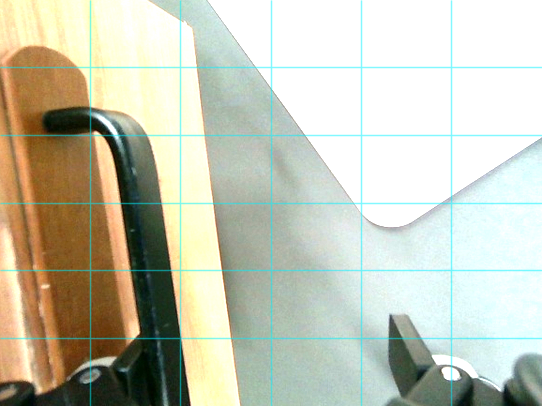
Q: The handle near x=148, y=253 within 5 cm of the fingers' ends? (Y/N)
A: N
